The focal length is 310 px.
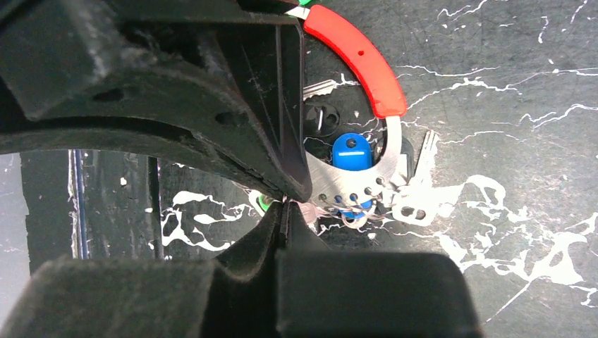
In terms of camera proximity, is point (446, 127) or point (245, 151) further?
point (446, 127)

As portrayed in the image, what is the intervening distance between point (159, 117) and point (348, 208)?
0.398 ft

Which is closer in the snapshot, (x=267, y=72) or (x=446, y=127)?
(x=267, y=72)

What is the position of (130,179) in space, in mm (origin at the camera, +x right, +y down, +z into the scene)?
(-124, 5, 222)

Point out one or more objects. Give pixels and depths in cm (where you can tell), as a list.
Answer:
- keyring (356, 59)
- blue-headed key (350, 151): 16.8 cm

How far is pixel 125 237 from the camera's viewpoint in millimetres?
227

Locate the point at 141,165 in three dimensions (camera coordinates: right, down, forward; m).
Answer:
(-0.114, -0.005, 0.220)

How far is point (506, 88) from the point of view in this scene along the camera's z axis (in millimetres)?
159

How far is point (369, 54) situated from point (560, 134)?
0.346ft

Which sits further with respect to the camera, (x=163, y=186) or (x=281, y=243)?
(x=163, y=186)

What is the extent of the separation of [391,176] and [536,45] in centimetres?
9.9

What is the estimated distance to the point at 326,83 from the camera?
0.18 meters

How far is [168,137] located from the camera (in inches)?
3.37

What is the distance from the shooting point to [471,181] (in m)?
0.17

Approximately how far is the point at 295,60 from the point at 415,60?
0.08 metres

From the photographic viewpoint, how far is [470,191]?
0.545 feet

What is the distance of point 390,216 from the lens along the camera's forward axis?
177 millimetres

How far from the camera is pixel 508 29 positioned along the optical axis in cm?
15.7
